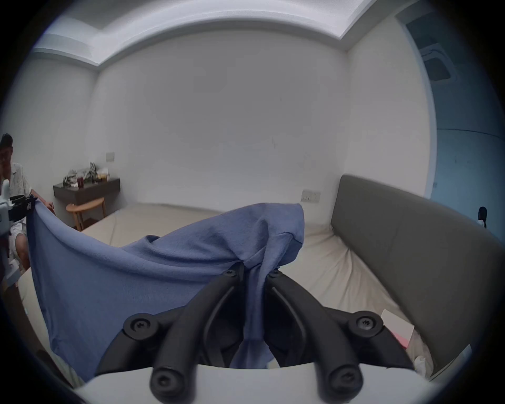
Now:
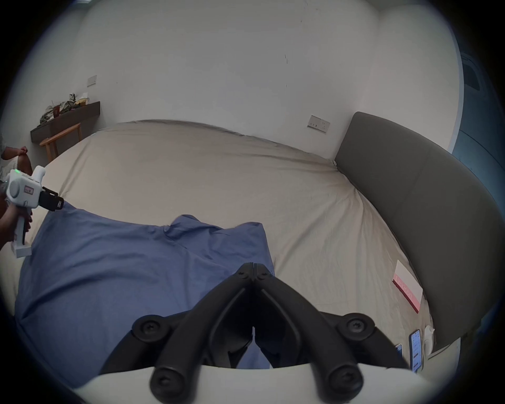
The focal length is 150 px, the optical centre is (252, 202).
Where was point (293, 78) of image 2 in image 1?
[282, 160]
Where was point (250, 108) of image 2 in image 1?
[250, 194]
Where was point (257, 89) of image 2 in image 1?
[253, 176]
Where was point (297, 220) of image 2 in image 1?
hidden
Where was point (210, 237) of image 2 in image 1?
hidden
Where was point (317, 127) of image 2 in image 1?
[310, 199]
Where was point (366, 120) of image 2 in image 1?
[352, 181]
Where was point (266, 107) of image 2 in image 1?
[263, 191]
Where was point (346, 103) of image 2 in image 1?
[331, 169]
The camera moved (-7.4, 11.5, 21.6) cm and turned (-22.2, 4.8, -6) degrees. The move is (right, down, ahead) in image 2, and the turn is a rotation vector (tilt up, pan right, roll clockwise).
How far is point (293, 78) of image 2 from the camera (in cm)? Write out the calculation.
Match in image 1: (282, 160)
Lens distortion: too large to triangulate
Estimated depth ≈ 78.9 cm
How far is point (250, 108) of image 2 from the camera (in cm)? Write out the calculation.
Match in image 1: (250, 194)
Lens distortion: too large to triangulate
Estimated depth ≈ 93.8 cm
